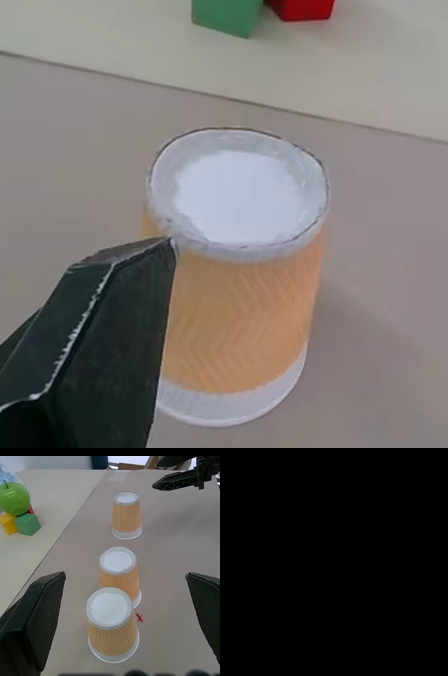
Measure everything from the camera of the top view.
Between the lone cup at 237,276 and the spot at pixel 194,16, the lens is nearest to the lone cup at 237,276.
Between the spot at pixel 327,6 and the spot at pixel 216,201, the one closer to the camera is the spot at pixel 216,201.
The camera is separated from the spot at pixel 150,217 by 18.0 cm.
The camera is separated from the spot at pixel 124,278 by 7.9 cm.
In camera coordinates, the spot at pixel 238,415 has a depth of 20.4 cm.
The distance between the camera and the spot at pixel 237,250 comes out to 16.6 cm.
